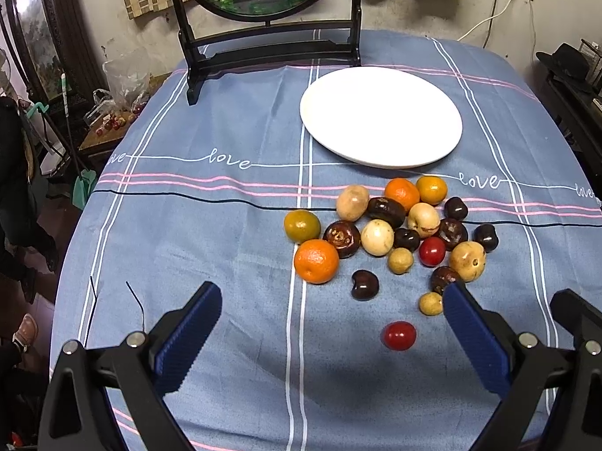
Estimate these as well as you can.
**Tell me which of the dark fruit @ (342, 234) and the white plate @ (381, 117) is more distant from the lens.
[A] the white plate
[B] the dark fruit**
A

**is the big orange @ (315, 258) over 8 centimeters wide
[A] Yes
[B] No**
B

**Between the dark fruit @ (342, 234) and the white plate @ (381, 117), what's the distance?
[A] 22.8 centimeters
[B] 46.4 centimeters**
A

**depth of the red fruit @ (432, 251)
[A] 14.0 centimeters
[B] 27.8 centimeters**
B

